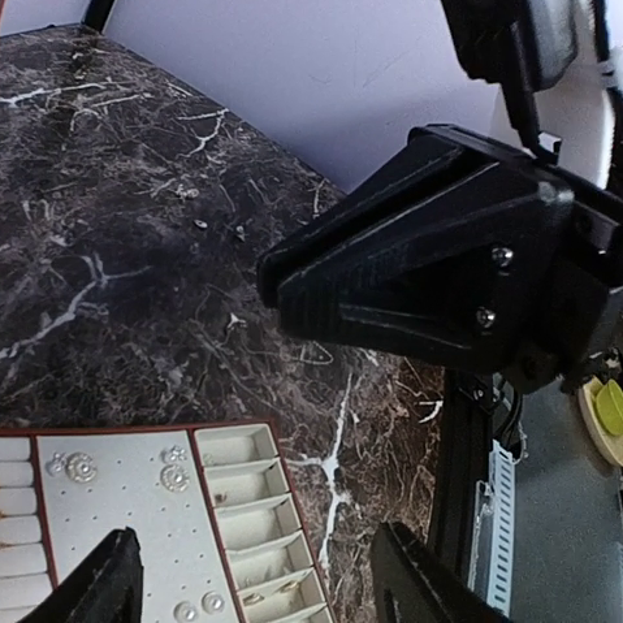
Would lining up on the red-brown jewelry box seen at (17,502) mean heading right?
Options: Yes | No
No
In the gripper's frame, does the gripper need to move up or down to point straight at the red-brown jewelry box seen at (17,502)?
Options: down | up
down
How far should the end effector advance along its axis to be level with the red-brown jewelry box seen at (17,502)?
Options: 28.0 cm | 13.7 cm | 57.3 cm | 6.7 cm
6.7 cm
